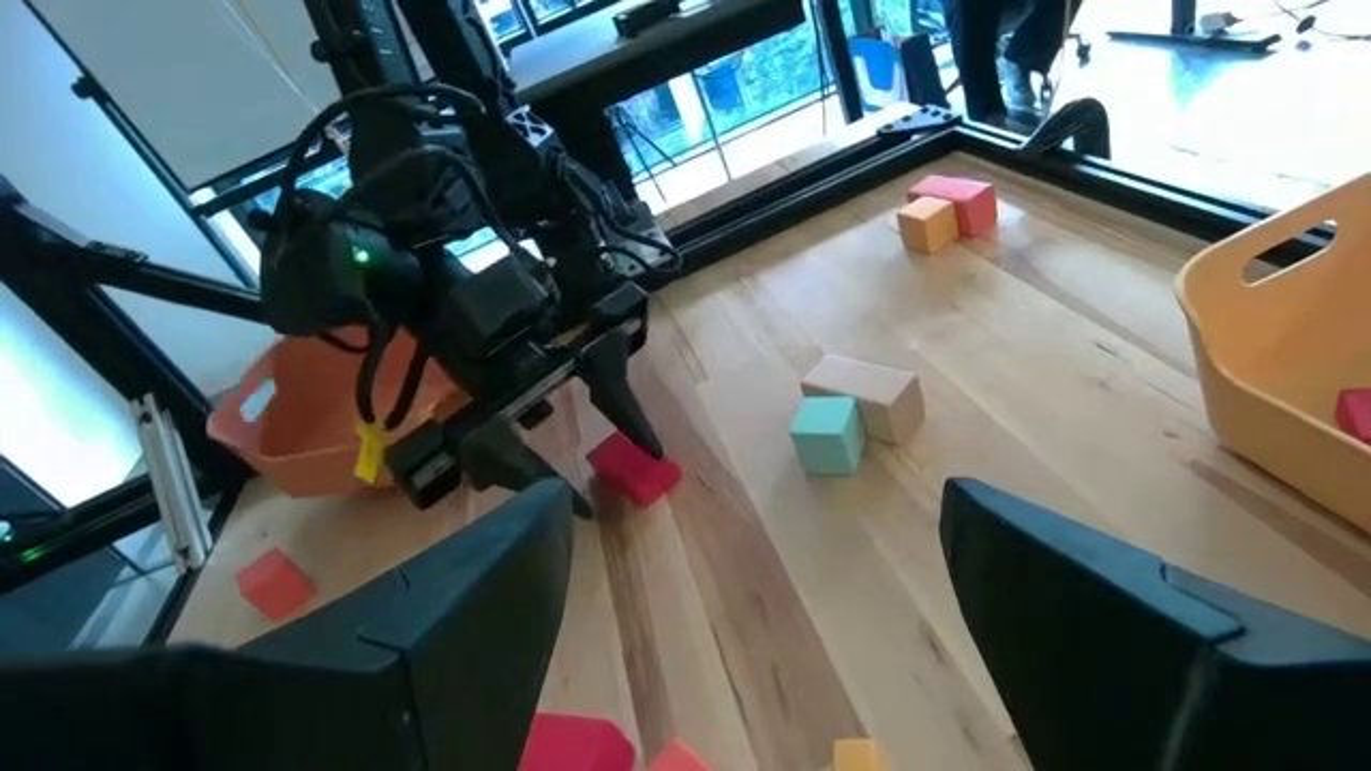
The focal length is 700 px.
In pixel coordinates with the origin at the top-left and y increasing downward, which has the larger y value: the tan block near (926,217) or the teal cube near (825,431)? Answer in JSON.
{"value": "the teal cube"}
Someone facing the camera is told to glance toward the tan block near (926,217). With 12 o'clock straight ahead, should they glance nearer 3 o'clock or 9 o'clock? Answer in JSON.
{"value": "9 o'clock"}
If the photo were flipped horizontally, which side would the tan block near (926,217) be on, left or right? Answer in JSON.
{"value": "left"}
